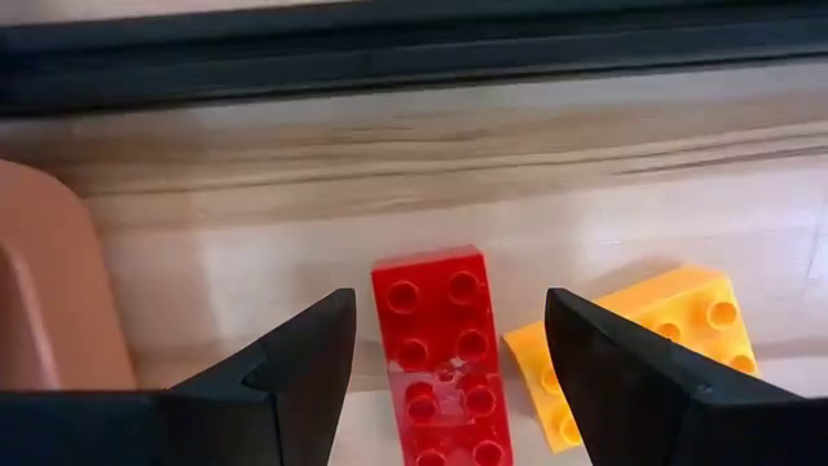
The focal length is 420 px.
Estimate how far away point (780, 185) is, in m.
0.13
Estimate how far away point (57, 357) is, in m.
0.11
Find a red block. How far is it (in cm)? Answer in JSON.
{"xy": [430, 286], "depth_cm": 11.1}
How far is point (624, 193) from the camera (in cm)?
13.1
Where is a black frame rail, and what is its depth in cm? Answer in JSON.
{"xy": [364, 45], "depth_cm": 12.1}
